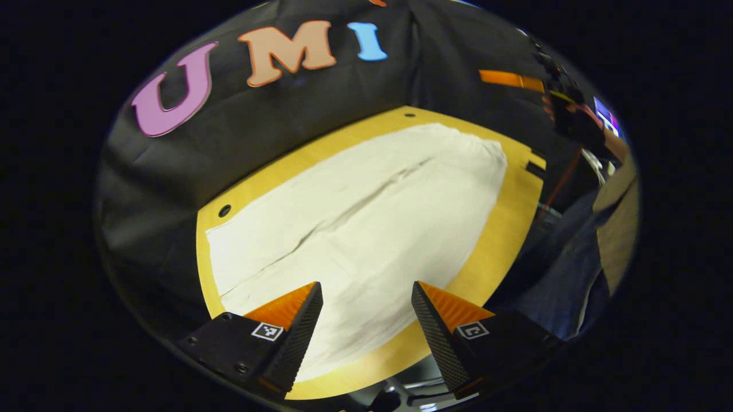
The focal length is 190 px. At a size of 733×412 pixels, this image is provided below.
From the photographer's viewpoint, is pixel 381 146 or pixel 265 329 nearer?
pixel 265 329

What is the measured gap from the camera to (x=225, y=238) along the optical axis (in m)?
0.319

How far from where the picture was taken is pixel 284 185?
41.3 cm

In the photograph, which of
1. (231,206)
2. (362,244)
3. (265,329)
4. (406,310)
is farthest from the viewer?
(231,206)

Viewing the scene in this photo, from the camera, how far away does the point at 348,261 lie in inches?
10.63

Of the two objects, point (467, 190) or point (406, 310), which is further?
point (467, 190)

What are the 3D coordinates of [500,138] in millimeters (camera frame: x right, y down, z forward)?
(480, -285, 476)

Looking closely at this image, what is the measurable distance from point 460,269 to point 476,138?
0.468 metres

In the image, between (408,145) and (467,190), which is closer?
(467,190)

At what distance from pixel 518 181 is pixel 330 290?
48.8cm

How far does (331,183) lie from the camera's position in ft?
1.281

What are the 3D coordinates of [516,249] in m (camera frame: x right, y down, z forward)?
(0.260, 0.079, 0.231)

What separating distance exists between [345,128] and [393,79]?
0.309 m

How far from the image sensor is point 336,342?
18.4 cm

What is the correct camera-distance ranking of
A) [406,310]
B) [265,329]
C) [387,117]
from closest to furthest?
[265,329], [406,310], [387,117]

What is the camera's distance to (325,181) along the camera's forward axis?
0.398 metres

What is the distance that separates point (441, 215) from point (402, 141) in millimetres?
301

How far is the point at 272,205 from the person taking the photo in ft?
1.215

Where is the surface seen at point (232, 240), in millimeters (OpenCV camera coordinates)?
(-289, 76, 314)

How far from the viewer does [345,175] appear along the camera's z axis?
40.3 cm

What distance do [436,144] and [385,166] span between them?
183 millimetres

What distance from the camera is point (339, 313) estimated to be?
8.47 inches

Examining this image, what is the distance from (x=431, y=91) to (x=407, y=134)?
1.376 feet
